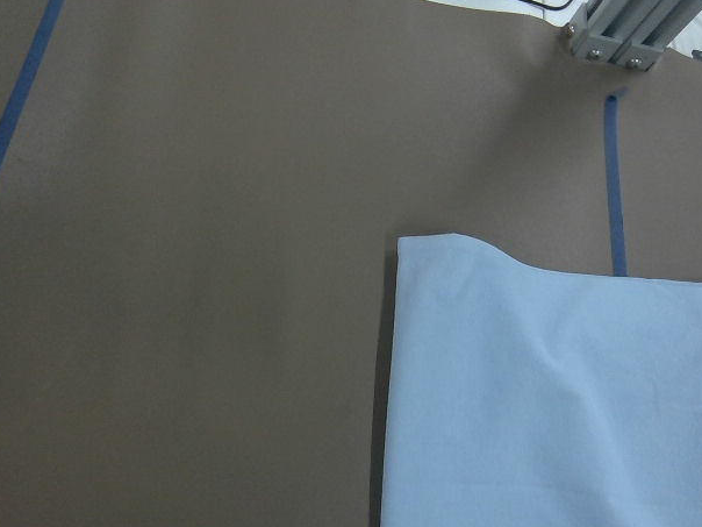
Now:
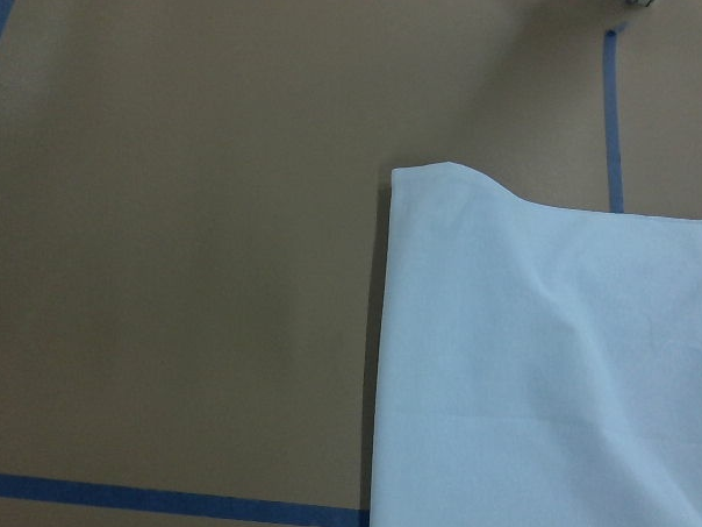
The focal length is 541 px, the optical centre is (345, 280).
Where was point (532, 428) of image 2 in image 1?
[539, 497]
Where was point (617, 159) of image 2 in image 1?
[619, 224]
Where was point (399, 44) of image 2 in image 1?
[405, 116]
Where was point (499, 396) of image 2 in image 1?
[505, 464]
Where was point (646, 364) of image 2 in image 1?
[651, 430]
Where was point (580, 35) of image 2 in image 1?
[581, 101]
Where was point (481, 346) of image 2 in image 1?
[487, 414]
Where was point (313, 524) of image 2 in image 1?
out of view
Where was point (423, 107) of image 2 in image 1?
[429, 177]
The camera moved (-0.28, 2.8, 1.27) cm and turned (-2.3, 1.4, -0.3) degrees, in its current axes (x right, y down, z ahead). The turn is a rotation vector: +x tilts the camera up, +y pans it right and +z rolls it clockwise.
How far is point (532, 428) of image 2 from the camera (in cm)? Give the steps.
In image 1: (539, 497)
Lens distortion: small
Without the rotation = (539, 497) rotated by (2.3, -1.4, 0.3) degrees = (520, 471)
Parallax in y = 471 - 428 = 43 px
Pixels from centre = 471 - 280 = 191 px
Depth = (focal length * move down - pixels from centre * move ahead) / parallax = (541 * 2.8 - 191 * 1.27) / 43 = (1514.8 - 242.57) / 43 = 1272.23 / 43 = 29.6 cm
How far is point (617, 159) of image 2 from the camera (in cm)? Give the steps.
In image 1: (619, 224)
Lens distortion: small
Without the rotation = (619, 224) rotated by (2.3, -1.4, 0.3) degrees = (604, 204)
Parallax in y = 204 - 159 = 45 px
Pixels from centre = 204 - 280 = -76 px
Depth = (focal length * move down - pixels from centre * move ahead) / parallax = (541 * 2.8 - (-76) * 1.27) / 45 = (1514.8 - (-96.52)) / 45 = 1611.32 / 45 = 35.8 cm
